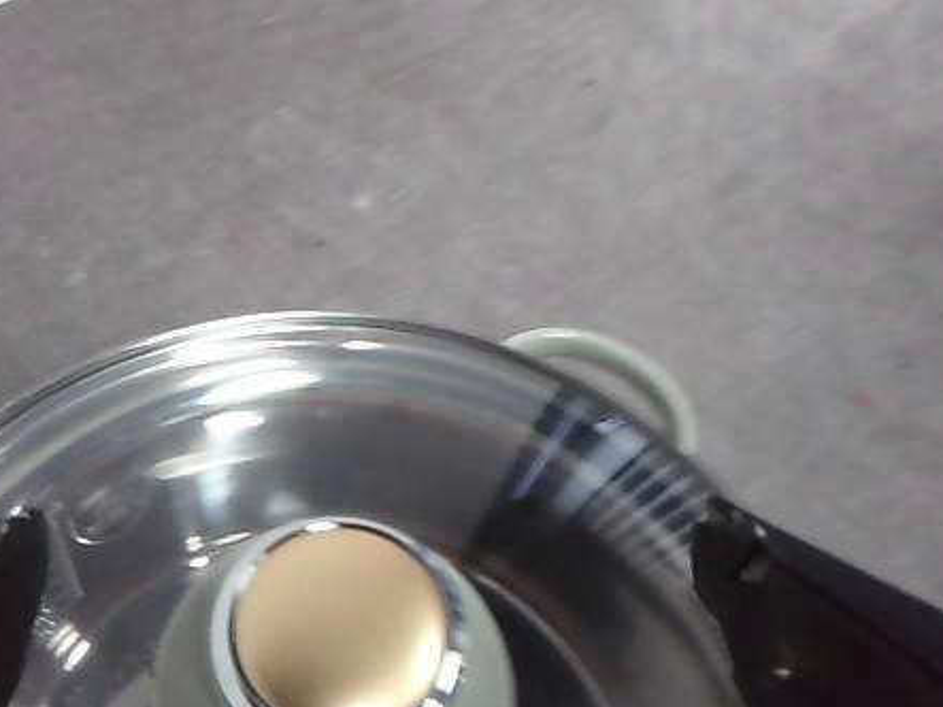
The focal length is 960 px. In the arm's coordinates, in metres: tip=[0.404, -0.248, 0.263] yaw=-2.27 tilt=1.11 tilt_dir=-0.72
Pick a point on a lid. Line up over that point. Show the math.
Lid: at (475, 465)
Where the gripper would land: (362, 686)
Offset right in the image ~ 0.035 m
Offset up in the image ~ 0.098 m
Image right, in the arm's axes = (cos(yaw), sin(yaw)) = (cos(-2.27), sin(-2.27)) = (-0.644, -0.765)
Image up, in the arm's axes = (-sin(yaw), cos(yaw)) = (0.765, -0.644)
Move = offset right * image right + offset up * image up = 0.035 * (-0.644, -0.765) + 0.098 * (0.765, -0.644) = (0.052, -0.090) m
Goal = tip + move = (0.404, -0.248) + (0.052, -0.090) = (0.456, -0.338) m
Distance to move = sqrt(0.052**2 + (-0.090)**2) = 0.104 m
Lined up before moving (within 0.02 m)? 0.104 >= 0.02, so no
